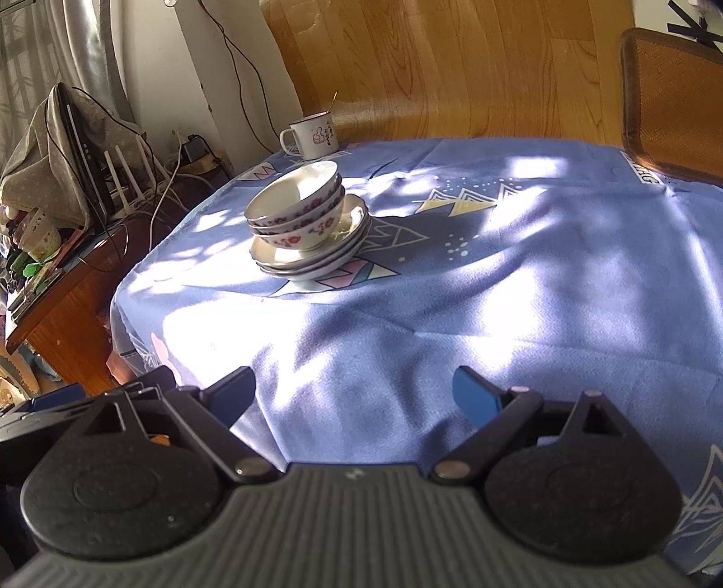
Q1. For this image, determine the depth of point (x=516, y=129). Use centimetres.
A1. about 52.6 centimetres

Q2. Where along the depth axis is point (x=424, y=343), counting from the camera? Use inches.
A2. about 8.4 inches

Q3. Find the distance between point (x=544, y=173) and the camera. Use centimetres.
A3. about 35.5 centimetres

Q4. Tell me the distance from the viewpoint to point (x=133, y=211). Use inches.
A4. about 26.2 inches

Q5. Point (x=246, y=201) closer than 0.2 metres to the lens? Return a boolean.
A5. false

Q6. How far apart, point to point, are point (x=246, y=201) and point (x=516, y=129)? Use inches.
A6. about 19.9 inches

